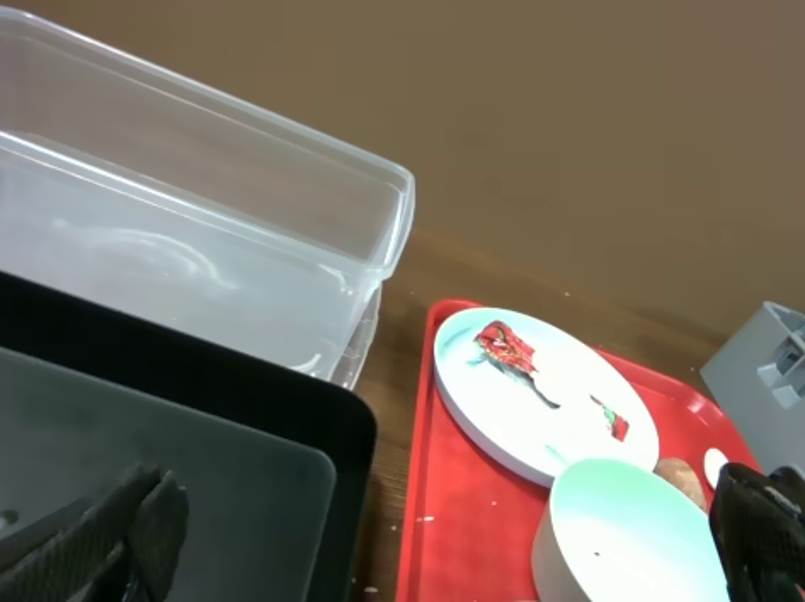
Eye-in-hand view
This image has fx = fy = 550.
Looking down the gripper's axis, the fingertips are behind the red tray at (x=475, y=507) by one hundred sixty-one millimetres.
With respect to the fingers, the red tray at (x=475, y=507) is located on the right.
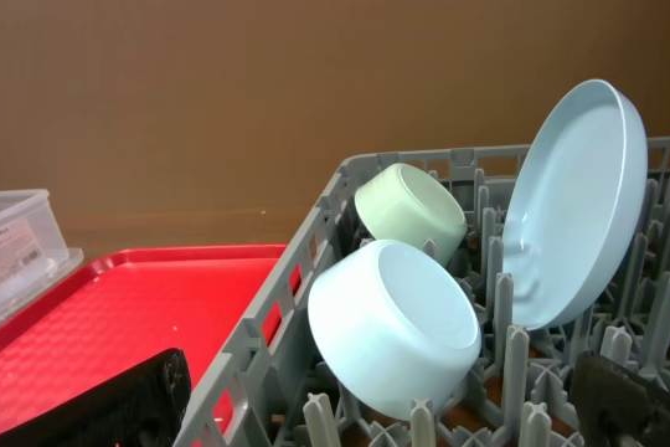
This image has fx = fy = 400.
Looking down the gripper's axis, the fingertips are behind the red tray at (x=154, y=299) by two hundred ninety-eight millimetres.
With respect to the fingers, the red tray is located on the left.
